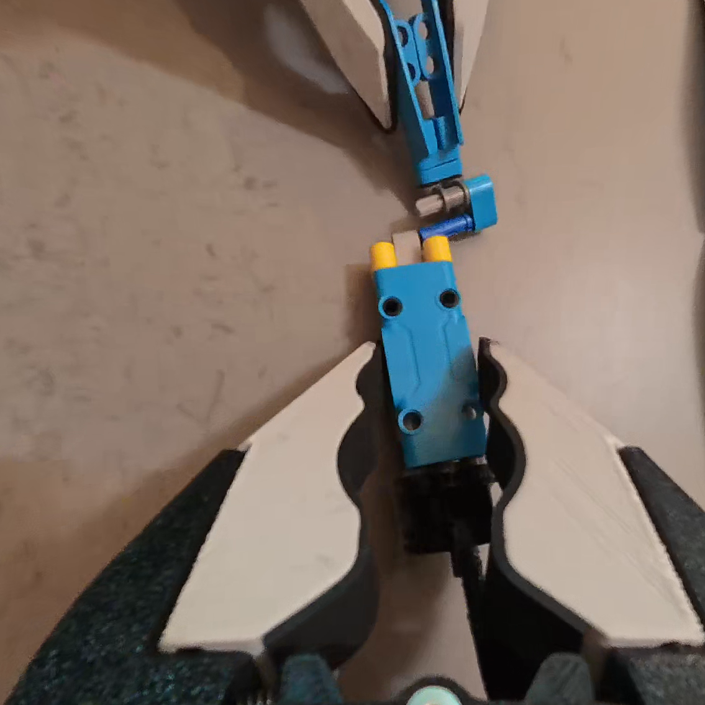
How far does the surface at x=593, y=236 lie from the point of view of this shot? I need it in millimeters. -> 163 mm
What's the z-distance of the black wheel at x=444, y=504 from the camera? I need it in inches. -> 4.9 in
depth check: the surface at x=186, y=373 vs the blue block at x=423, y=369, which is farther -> the surface at x=186, y=373
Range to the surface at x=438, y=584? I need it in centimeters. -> 14.7 cm
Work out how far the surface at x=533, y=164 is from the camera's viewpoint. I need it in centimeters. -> 16.7 cm
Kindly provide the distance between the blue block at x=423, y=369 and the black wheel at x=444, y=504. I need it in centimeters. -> 3.6 cm
